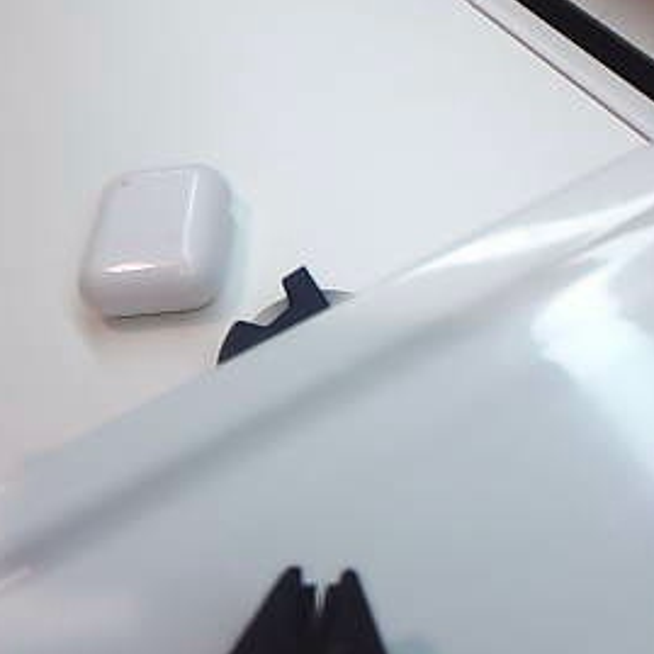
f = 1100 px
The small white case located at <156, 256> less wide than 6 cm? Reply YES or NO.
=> YES.
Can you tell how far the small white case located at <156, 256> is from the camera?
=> 34.0 cm, roughly.
